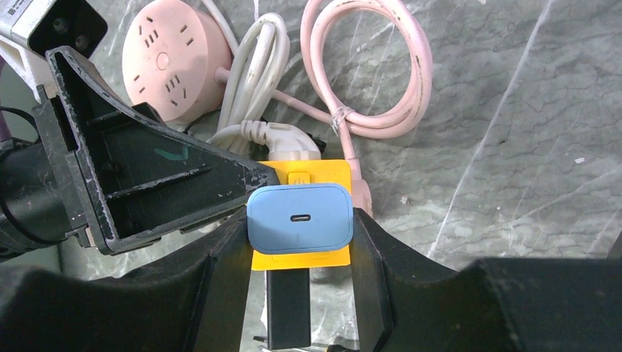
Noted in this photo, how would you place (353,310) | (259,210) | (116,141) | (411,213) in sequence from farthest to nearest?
(353,310)
(411,213)
(116,141)
(259,210)

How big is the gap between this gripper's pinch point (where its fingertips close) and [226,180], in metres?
0.05

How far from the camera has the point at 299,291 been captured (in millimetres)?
186

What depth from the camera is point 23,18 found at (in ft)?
0.54

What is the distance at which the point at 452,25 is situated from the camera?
0.643 ft

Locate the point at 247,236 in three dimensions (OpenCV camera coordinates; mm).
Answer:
(-27, 24, 126)

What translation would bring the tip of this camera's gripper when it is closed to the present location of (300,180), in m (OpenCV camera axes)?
(-0.003, -0.015, 0.023)

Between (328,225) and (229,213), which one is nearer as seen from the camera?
(328,225)

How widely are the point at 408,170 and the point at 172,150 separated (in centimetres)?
14.6

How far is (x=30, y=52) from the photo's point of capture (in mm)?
162

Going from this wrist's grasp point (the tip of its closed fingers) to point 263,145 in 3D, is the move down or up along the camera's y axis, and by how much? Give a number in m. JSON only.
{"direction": "up", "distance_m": 0.039}

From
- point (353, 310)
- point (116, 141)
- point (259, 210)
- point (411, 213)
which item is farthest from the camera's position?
point (353, 310)

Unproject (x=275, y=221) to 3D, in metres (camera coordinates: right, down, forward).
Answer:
(-0.016, 0.019, 0.127)

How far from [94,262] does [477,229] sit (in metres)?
0.42

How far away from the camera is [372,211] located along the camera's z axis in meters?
0.23

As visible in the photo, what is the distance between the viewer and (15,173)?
0.535ft

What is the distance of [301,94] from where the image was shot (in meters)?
0.24

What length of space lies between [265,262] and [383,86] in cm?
13.8

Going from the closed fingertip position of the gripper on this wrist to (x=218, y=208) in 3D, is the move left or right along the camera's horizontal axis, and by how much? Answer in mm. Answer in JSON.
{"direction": "left", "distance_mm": 43}

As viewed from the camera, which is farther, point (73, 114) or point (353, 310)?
point (353, 310)

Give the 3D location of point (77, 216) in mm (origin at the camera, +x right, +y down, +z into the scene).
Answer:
(-113, 20, 149)

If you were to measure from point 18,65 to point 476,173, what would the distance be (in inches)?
10.26

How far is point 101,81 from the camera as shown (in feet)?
0.53

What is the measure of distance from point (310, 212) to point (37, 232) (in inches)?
6.08

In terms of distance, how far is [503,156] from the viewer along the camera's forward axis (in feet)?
0.62

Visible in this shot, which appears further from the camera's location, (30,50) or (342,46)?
(342,46)
